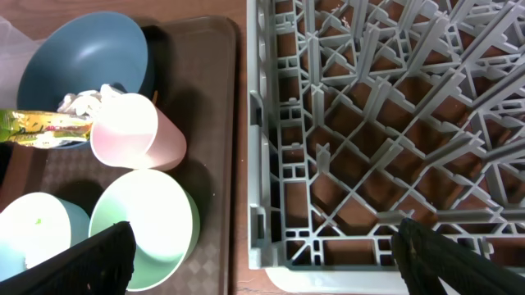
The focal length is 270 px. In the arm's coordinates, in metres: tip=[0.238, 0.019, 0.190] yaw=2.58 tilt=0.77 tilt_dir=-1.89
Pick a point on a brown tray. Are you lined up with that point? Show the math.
Brown tray: at (192, 43)
Going straight down, the gripper lands at: (301, 236)
Gap right in the picture: about -0.146 m
Gap up in the picture: about 0.260 m
Picture right, in the arm's axes = (cos(yaw), sin(yaw)) = (cos(2.58), sin(2.58)) = (-0.846, 0.533)
Picture up, in the arm's axes = (-sin(yaw), cos(yaw)) = (-0.533, -0.846)
Move = gap right * picture right + gap up * picture up = -0.146 * (-0.846, 0.533) + 0.260 * (-0.533, -0.846) = (-0.015, -0.298) m
Target = tip + move = (0.238, 0.019) + (-0.015, -0.298) = (0.223, -0.279) m
Length of the move = sqrt((-0.015)^2 + (-0.298)^2) = 0.298 m
Lined up (within 0.02 m)? 0.298 >= 0.02, so no
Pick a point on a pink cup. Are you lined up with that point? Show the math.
Pink cup: at (137, 139)
Going straight down, the gripper lands at: (301, 236)
Gap right in the picture: about -0.176 m
Gap up in the picture: about 0.101 m
Picture right, in the arm's axes = (cos(yaw), sin(yaw)) = (cos(2.58), sin(2.58)) = (-0.846, 0.533)
Picture up, in the arm's axes = (-sin(yaw), cos(yaw)) = (-0.533, -0.846)
Move = gap right * picture right + gap up * picture up = -0.176 * (-0.846, 0.533) + 0.101 * (-0.533, -0.846) = (0.095, -0.179) m
Target = tip + move = (0.238, 0.019) + (0.095, -0.179) = (0.333, -0.160) m
Length of the move = sqrt(0.095^2 + (-0.179)^2) = 0.203 m
Lined up (within 0.02 m)? 0.203 >= 0.02, so no
